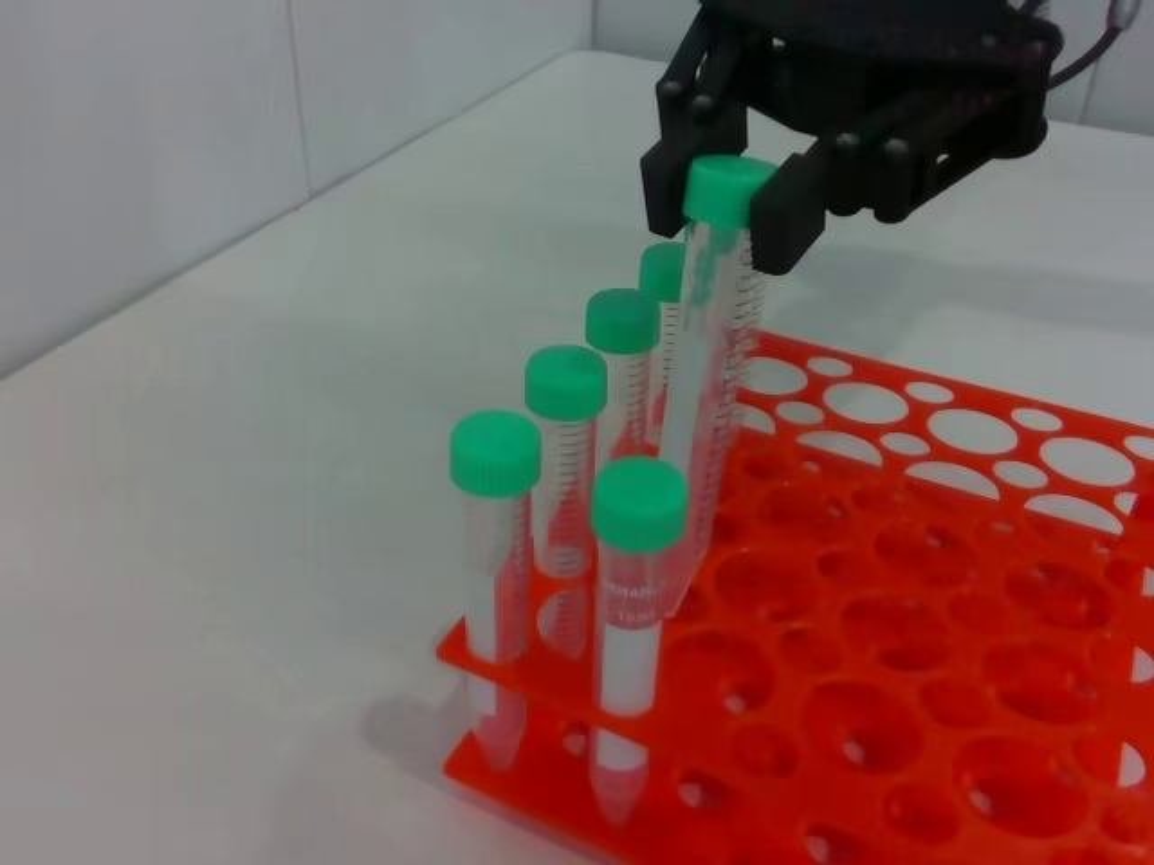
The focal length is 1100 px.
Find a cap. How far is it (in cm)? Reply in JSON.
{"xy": [639, 491], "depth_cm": 23.0}
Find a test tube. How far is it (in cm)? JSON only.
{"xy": [494, 451], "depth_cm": 24.1}
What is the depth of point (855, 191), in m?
0.256
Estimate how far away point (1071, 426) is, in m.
0.375
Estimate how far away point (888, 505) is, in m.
0.340
